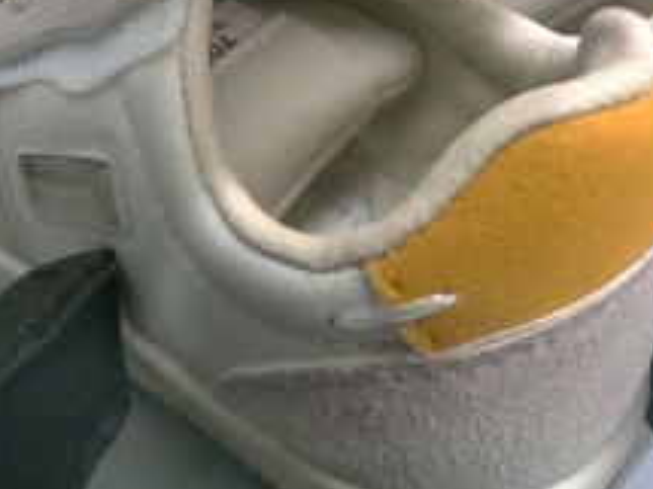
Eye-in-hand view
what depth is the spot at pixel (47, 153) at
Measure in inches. 3.7
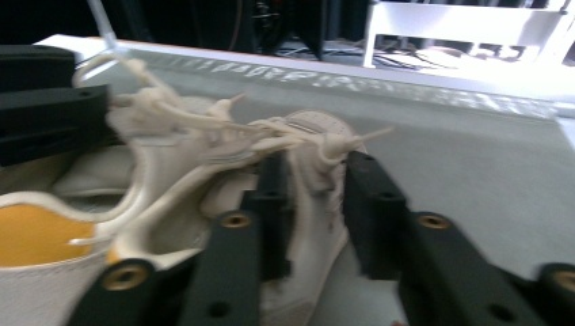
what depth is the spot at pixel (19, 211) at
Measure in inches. 3.1
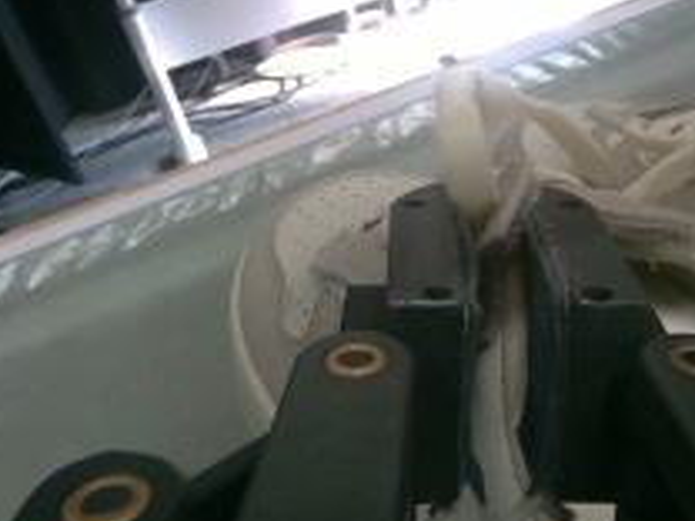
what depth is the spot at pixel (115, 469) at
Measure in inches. 2.5
